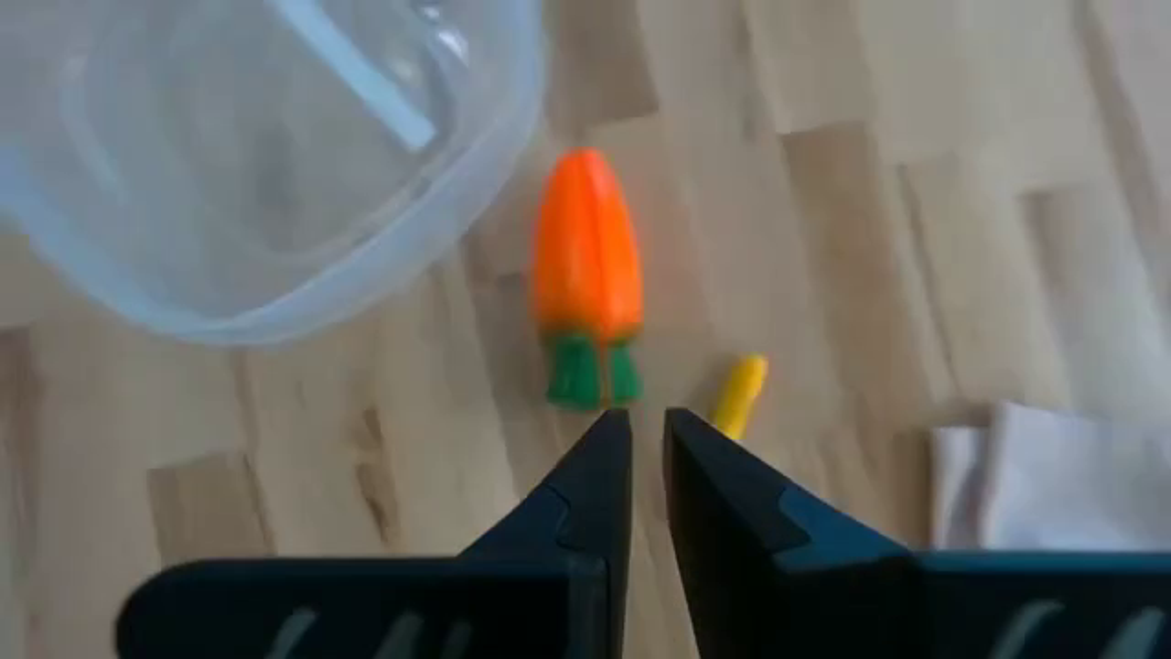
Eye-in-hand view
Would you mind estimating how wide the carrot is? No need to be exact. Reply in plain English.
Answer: Edge to edge, the carrot spans 37 mm.
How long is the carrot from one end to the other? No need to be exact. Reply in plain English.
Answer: Tip to tip, the carrot measures about 91 mm.
